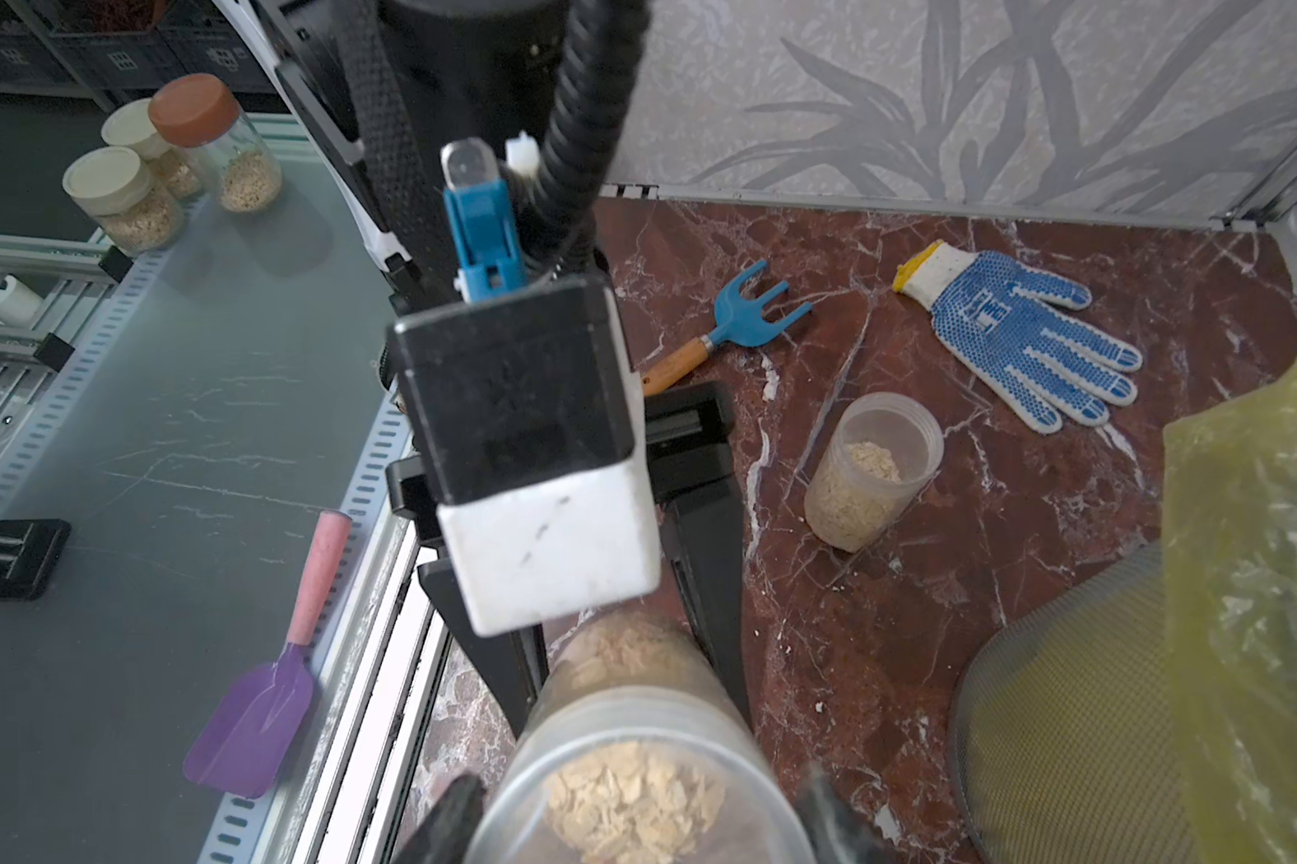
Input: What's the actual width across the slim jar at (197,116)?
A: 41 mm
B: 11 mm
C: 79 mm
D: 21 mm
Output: C
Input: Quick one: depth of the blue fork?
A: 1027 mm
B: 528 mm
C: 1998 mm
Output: B
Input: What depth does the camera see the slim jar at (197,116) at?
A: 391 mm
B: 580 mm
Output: B
